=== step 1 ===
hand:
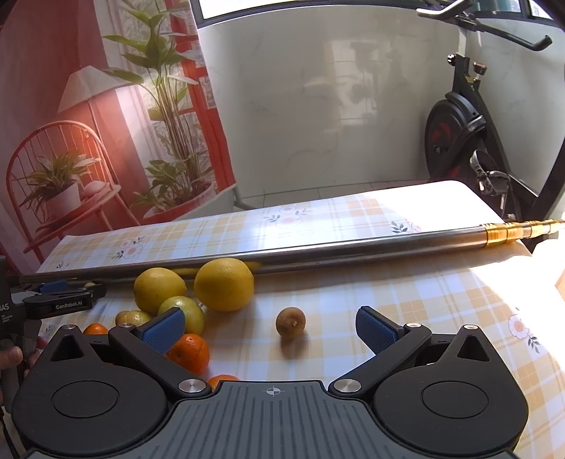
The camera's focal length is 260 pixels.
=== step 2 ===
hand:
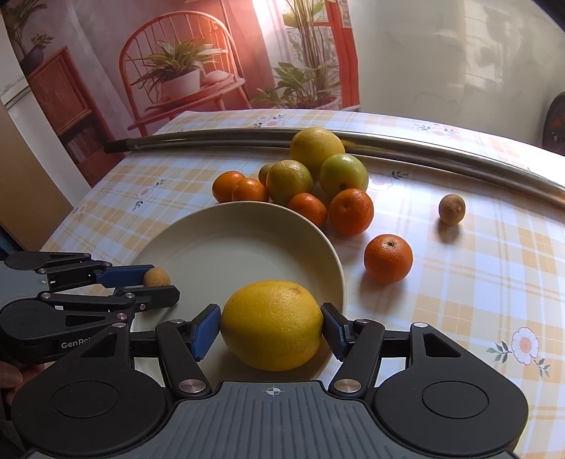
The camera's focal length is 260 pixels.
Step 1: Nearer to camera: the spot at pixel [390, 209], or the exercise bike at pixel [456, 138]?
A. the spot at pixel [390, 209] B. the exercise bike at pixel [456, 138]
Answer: A
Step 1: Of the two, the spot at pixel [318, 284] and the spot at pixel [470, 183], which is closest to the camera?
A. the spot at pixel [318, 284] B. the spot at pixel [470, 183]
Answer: A
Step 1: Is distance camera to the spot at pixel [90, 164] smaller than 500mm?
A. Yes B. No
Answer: B
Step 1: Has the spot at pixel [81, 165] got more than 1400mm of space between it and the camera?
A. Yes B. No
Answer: B
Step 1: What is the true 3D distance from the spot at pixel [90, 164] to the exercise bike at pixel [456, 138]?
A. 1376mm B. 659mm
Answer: A
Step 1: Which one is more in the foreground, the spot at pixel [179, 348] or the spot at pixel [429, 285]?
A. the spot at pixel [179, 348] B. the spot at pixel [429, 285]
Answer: A
